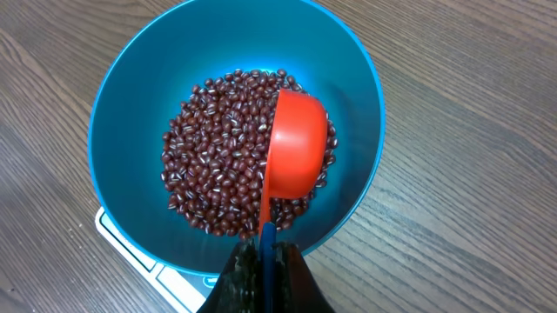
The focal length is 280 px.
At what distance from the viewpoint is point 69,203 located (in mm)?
269

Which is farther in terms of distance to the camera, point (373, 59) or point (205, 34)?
point (373, 59)

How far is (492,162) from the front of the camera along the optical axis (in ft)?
0.758

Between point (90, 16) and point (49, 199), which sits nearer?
point (49, 199)

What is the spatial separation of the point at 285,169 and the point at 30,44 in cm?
36.4

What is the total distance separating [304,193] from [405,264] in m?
0.129

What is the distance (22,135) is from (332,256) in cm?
33.4

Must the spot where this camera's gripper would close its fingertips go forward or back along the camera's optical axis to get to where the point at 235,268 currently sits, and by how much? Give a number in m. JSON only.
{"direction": "back", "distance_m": 0.024}

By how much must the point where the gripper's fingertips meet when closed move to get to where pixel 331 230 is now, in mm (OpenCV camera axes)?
(26, 2, 41)

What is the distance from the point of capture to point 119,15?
0.315 m

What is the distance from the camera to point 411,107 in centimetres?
25.0

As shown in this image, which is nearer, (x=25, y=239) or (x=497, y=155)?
(x=497, y=155)

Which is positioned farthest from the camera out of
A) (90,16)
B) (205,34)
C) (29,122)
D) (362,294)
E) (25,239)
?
(90,16)

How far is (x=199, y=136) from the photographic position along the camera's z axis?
204mm

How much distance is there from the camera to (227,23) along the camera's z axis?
19.0 cm

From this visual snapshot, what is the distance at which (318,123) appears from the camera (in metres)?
0.144

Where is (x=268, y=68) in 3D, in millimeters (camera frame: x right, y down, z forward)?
(-6, -68, 222)

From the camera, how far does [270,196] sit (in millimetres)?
151

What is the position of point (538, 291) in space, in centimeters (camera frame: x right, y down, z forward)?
(19.2, 10.0, 20.6)

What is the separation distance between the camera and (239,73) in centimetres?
22.4

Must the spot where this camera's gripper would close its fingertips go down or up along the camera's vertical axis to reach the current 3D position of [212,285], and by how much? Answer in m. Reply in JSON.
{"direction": "down", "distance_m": 0.066}

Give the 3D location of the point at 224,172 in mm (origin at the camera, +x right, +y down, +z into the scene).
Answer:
(-35, 12, 193)

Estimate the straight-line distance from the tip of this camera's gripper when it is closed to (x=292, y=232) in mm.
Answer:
89

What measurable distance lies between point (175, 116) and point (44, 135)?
0.576 feet

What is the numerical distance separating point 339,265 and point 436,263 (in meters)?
0.074

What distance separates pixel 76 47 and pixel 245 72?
22.4 centimetres

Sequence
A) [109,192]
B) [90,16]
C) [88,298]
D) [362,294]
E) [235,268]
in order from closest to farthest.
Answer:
[235,268], [109,192], [362,294], [88,298], [90,16]
